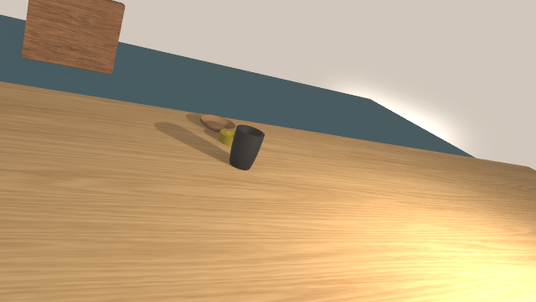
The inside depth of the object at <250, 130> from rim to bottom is 6.8 cm.
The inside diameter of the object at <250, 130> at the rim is 4.8 cm.
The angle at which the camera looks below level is 19 degrees.
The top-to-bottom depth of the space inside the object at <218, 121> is 1.3 cm.
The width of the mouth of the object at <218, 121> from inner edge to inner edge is 8.3 cm.
